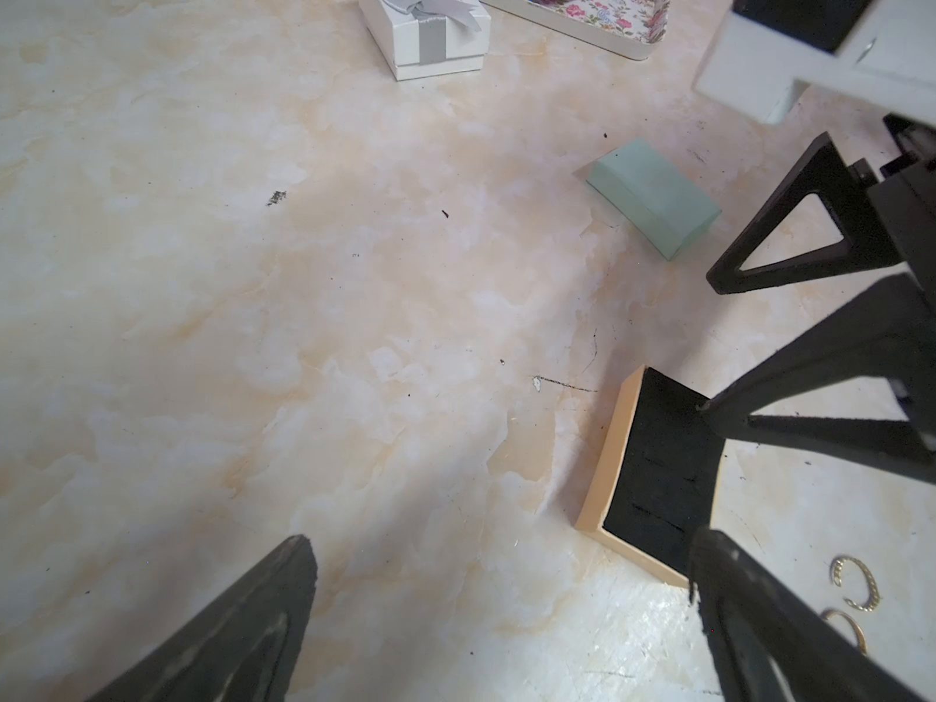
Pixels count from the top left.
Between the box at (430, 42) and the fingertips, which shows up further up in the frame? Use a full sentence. In the frame, the box at (430, 42) appears further up.
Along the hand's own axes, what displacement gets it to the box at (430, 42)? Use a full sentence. For the tool tip to get to the box at (430, 42), move it 4.9 cm to the left, 13.6 cm up and 27.8 cm forward.
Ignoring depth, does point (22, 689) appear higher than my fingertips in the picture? No.
